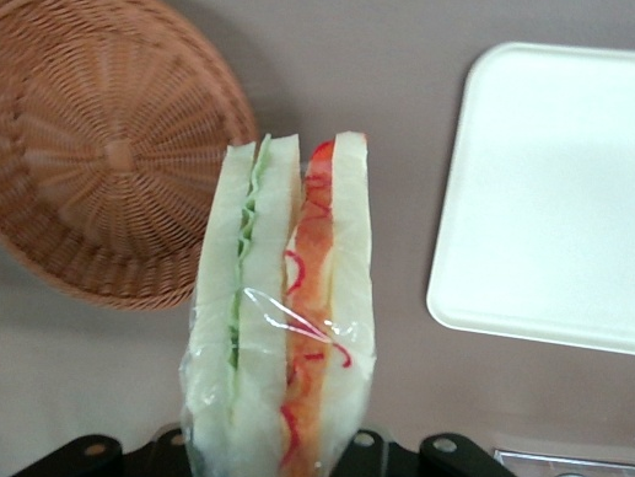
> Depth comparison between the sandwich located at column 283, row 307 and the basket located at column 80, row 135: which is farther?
basket
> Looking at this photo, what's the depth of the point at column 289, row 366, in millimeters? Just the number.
105
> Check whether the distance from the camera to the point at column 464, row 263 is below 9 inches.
no
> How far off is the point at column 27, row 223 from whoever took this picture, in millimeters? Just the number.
475
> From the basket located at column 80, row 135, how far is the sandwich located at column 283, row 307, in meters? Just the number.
0.420
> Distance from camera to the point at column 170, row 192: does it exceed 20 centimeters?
yes
